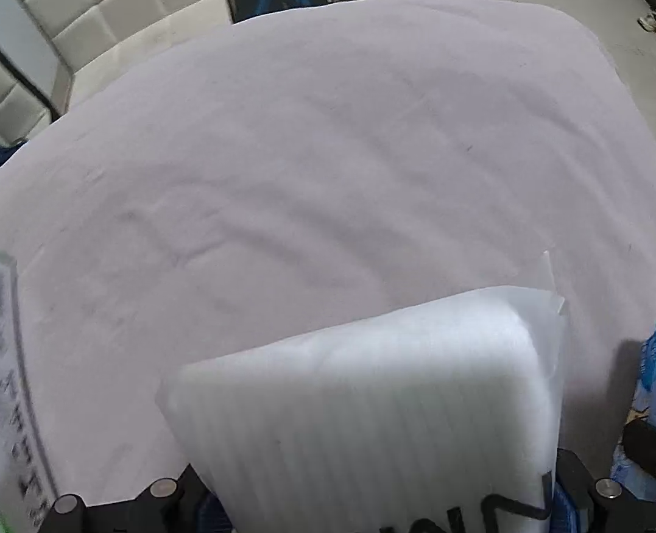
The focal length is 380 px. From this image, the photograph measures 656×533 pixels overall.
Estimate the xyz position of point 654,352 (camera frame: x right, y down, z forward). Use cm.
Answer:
(14.7, 3.5, 11.7)

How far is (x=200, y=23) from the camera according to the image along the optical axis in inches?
24.67

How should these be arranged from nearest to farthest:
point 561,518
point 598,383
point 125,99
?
point 561,518
point 598,383
point 125,99

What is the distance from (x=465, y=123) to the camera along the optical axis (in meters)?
0.183

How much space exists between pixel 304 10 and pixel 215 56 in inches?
2.67

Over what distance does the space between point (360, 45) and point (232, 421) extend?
0.216 metres

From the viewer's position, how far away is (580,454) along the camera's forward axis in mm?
138

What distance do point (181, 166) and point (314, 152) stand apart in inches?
2.96

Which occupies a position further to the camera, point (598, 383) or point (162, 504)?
point (598, 383)

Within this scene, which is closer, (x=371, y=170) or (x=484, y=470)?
(x=484, y=470)

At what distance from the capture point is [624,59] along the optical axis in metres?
1.000

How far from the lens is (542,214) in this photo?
0.168m

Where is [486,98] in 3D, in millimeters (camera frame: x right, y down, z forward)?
(87, -100, 186)

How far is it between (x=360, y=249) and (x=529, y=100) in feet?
0.456

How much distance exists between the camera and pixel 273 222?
0.181 metres

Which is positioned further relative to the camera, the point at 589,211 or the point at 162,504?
the point at 589,211

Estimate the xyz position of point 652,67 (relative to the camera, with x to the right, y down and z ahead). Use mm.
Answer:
(1343, -960, 986)

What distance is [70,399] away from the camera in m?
0.177

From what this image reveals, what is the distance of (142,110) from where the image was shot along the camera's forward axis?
0.672 ft

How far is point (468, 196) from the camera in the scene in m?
0.174

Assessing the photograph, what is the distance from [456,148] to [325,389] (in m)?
0.153

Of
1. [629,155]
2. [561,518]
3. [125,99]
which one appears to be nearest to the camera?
[561,518]

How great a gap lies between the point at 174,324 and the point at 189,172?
8.1 centimetres
